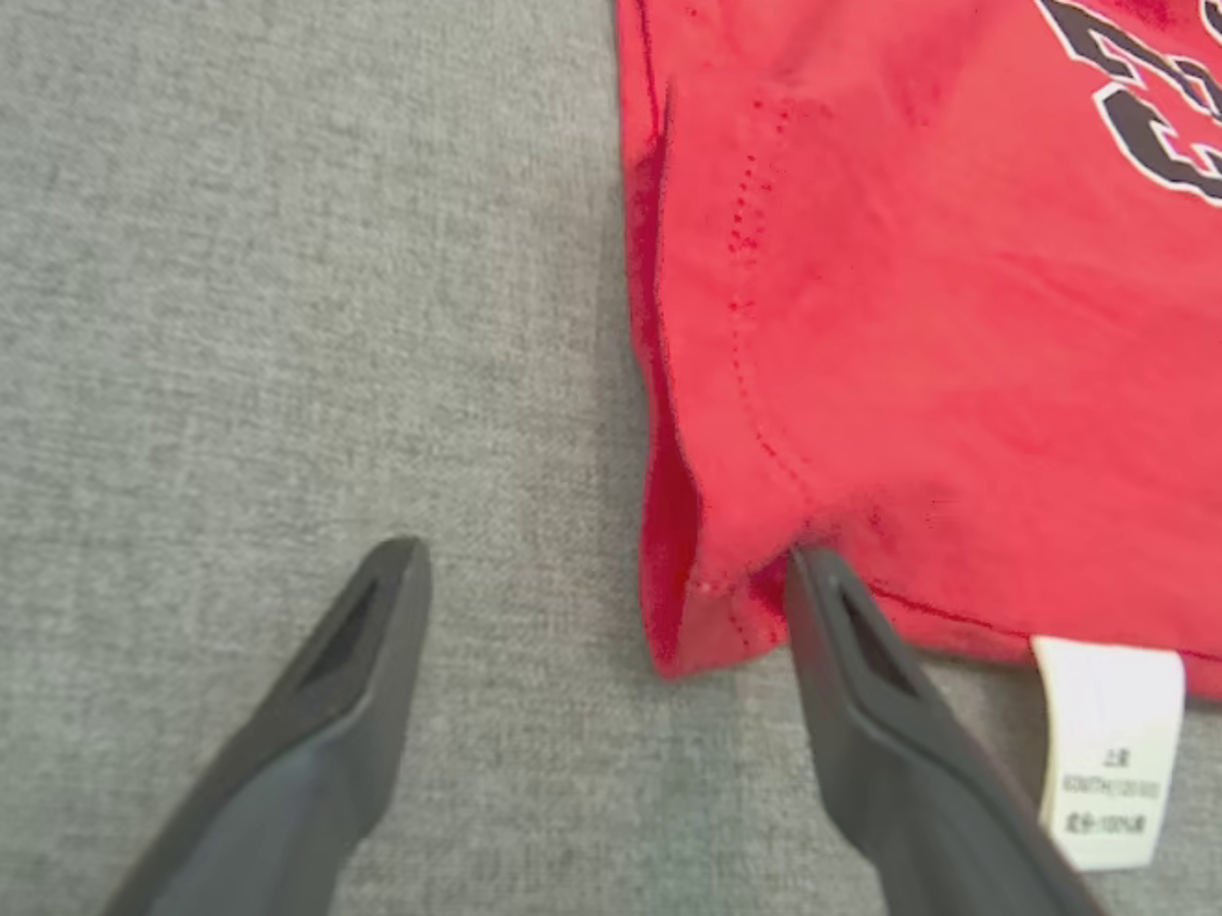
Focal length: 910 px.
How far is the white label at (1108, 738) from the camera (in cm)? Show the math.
Real size ≈ 3.1 cm
Edges: (1108, 646), (1108, 868)
Size in pixels = 868 - 646 = 222 px
Depth = focal length * real size / size in pixels = 910 * 3.1 / 222 = 12.7 cm
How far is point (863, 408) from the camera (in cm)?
14.3
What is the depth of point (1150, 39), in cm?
26.4
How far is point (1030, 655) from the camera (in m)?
0.133
